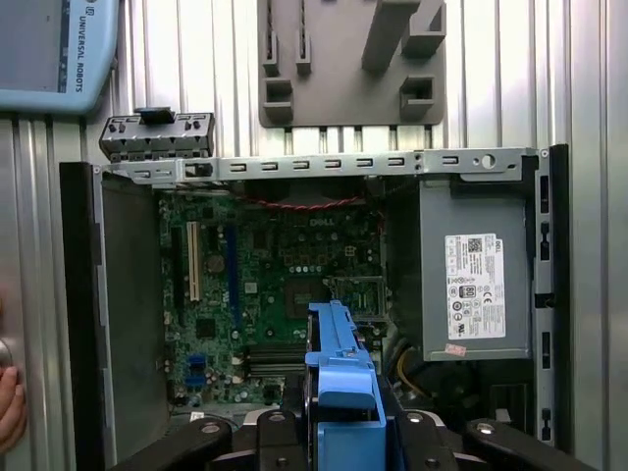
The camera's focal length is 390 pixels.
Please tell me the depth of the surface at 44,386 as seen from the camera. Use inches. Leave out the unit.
18.0

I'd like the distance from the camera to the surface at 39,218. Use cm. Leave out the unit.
44.9

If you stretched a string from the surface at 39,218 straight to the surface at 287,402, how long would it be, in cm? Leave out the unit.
45.6

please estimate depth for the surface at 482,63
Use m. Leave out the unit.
0.438

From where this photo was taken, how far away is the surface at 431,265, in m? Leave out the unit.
0.287

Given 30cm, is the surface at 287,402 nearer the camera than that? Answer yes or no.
Yes.

